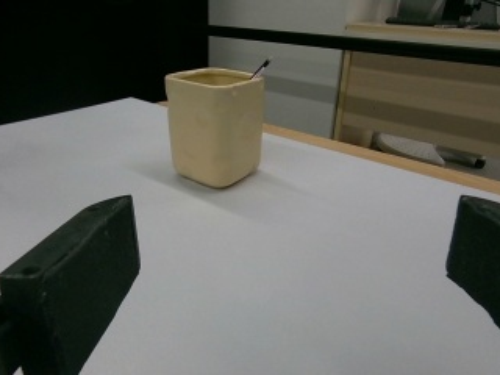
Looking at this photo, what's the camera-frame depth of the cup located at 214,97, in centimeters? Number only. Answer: 31.0
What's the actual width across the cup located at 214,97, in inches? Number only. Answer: 3.8
